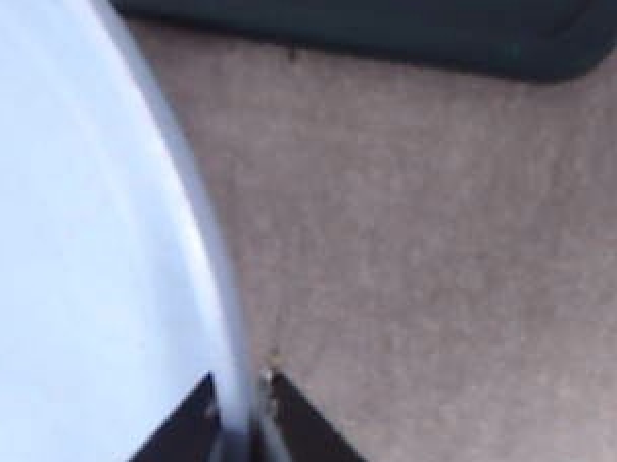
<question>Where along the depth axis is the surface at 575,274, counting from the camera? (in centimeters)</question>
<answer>It's roughly 29.1 centimeters from the lens.</answer>
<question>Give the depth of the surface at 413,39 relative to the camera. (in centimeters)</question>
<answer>The surface at 413,39 sits about 31.1 centimeters away.</answer>
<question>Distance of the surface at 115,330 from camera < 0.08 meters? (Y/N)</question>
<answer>N</answer>
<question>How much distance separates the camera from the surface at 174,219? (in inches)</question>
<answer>4.3 inches, roughly.</answer>
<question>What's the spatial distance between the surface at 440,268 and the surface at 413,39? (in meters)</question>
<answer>Around 0.077 meters.</answer>
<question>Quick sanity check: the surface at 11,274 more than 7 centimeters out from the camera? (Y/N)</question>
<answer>Y</answer>
